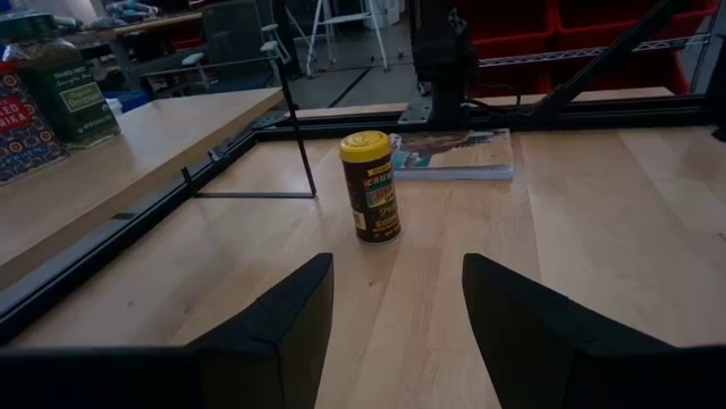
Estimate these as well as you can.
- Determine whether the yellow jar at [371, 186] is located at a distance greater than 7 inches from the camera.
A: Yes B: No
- A
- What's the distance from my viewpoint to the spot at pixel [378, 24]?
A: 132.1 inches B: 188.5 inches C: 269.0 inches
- B
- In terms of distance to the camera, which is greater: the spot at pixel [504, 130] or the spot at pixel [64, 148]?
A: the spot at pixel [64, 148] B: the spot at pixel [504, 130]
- B
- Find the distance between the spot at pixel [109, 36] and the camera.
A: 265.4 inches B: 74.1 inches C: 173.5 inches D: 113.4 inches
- D
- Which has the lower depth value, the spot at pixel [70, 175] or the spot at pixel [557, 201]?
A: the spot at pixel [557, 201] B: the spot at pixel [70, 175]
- B
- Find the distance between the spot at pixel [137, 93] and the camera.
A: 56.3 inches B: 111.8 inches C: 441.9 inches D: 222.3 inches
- B
